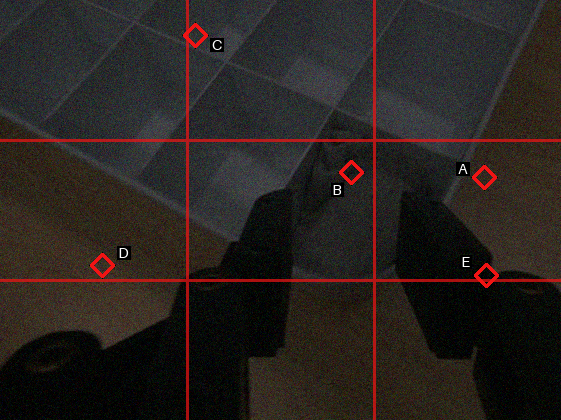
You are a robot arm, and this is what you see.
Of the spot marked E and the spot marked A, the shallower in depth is the spot marked E.
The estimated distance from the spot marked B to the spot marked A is 0.09 metres.
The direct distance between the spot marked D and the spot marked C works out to 0.16 metres.
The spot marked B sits 0.18 metres from the camera.
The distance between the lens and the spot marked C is 0.26 metres.
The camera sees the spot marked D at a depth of 0.23 metres.
